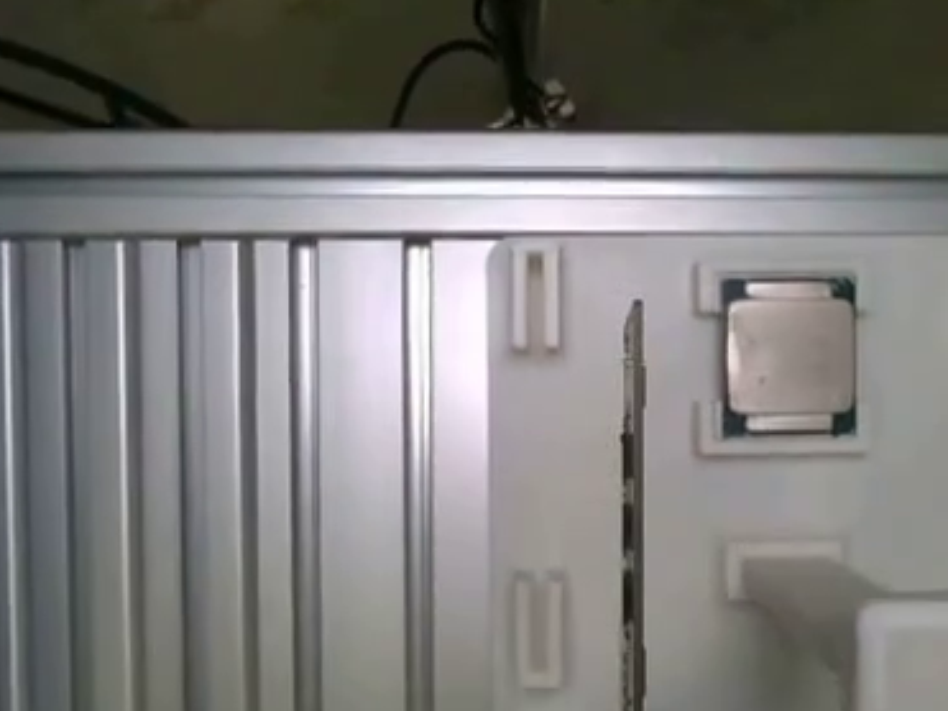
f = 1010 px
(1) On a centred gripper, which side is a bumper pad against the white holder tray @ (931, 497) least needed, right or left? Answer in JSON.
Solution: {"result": "left"}
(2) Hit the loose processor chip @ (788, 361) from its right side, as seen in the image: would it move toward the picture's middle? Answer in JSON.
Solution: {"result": "yes"}
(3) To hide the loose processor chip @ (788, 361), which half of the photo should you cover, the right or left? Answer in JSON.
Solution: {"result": "right"}
